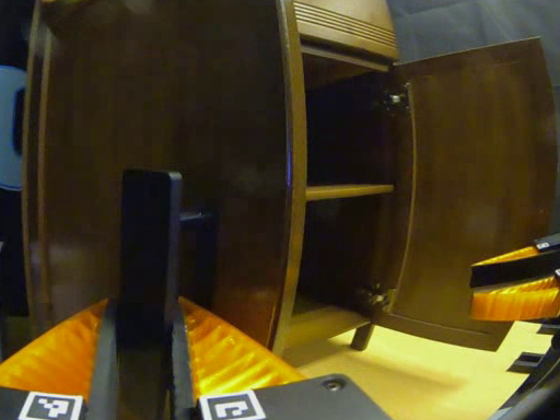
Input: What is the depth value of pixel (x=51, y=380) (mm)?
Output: about 74 mm
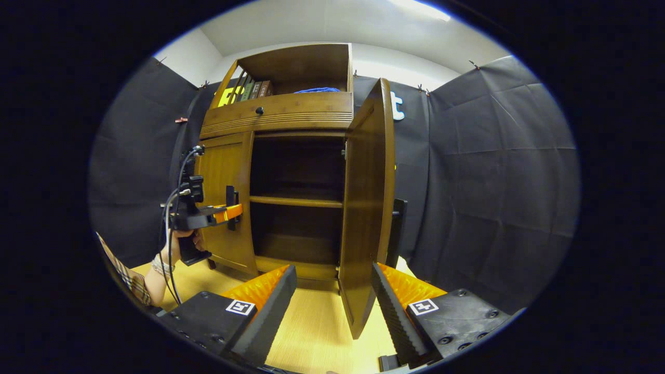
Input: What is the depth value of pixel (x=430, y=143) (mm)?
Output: about 963 mm
